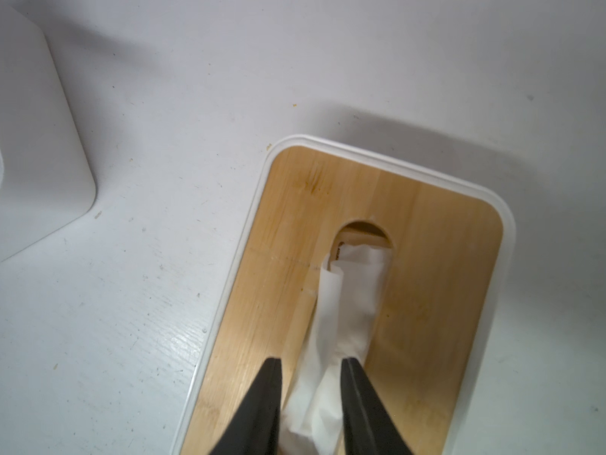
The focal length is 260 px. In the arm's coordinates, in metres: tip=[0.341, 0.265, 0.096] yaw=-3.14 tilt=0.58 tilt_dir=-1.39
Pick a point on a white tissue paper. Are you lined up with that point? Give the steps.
White tissue paper: pixel (320, 430)
Spot straight below the gripper: (314, 349)
Error right in the image ≈ 0.002 m
Error up in the image ≈ -0.038 m
Image right, in the arm's axes = (cos(yaw), sin(yaw)) = (cos(-3.14), sin(-3.14)) = (-1.000, -0.002)
Image up, in the arm's axes = (-sin(yaw), cos(yaw)) = (0.002, -1.000)
Move = error right * image right + error up * image up = 0.002 * (-1.000, -0.002) + (-0.038) * (0.002, -1.000) = (-0.002, 0.038) m
Goal = tip + move = (0.341, 0.265) + (-0.002, 0.038) = (0.339, 0.303) m
Distance to move = sqrt((-0.002)^2 + 0.038^2) = 0.038 m
Lined up (within 0.02 m)? 0.038 >= 0.02, so no
